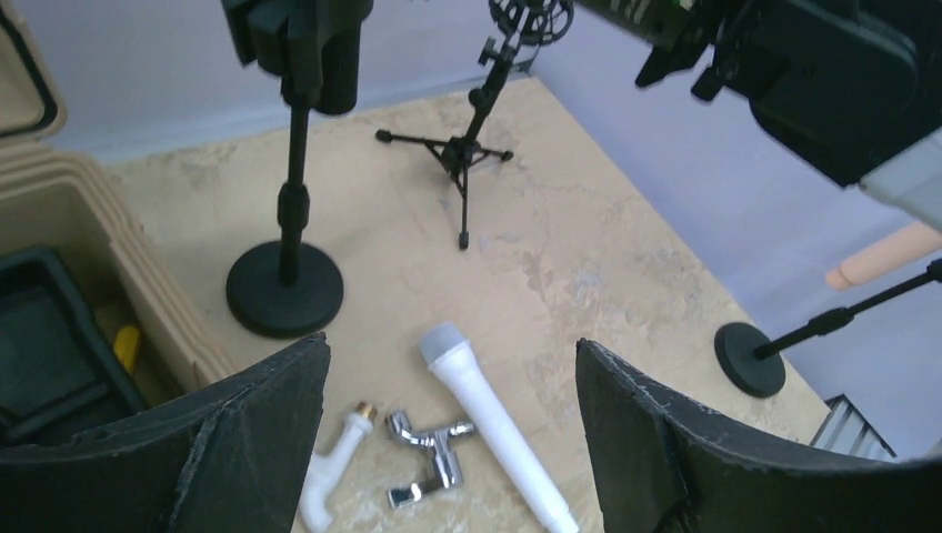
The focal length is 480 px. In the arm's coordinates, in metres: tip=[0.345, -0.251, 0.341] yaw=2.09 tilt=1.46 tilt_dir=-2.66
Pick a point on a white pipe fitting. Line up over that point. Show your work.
White pipe fitting: pixel (328, 465)
Where the gripper would land: (339, 511)
Offset right in the picture ≈ -0.016 m
Offset up in the picture ≈ 0.030 m
Picture right, in the arm's axes = (cos(yaw), sin(yaw)) = (cos(2.09), sin(2.09)) = (-0.496, 0.868)
Picture up, in the arm's axes = (-sin(yaw), cos(yaw)) = (-0.868, -0.496)
Move = offset right · picture right + offset up · picture up = -0.016 · (-0.496, 0.868) + 0.030 · (-0.868, -0.496) = (-0.018, -0.029) m
Goal = tip + move = (0.345, -0.251) + (-0.018, -0.029) = (0.327, -0.280) m
Length of the move = √((-0.018)² + (-0.029)²) = 0.034 m
Lined up already (within 0.02 m)? 0.034 ≥ 0.02, so no
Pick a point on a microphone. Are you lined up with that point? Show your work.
Microphone: pixel (442, 344)
Where the gripper would land: (339, 511)
Offset right in the picture ≈ 0.070 m
Offset up in the picture ≈ 0.144 m
Picture right, in the arm's axes = (cos(yaw), sin(yaw)) = (cos(2.09), sin(2.09)) = (-0.496, 0.868)
Picture up, in the arm's axes = (-sin(yaw), cos(yaw)) = (-0.868, -0.496)
Move = offset right · picture right + offset up · picture up = 0.070 · (-0.496, 0.868) + 0.144 · (-0.868, -0.496) = (-0.160, -0.011) m
Goal = tip + move = (0.345, -0.251) + (-0.160, -0.011) = (0.185, -0.262) m
Length of the move = √((-0.160)² + (-0.011)²) = 0.160 m
Lined up (within 0.02 m)? 0.160 ≥ 0.02, so no
